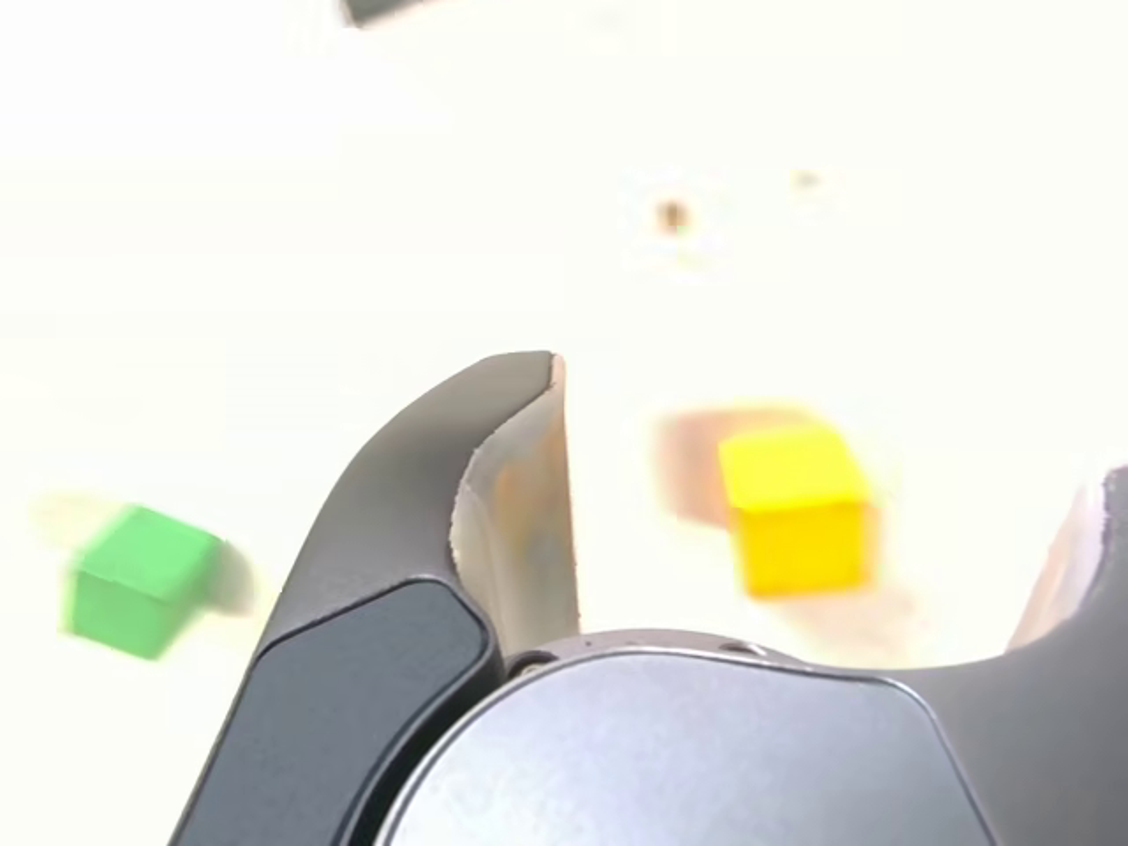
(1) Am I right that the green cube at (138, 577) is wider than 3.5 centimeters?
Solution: Yes
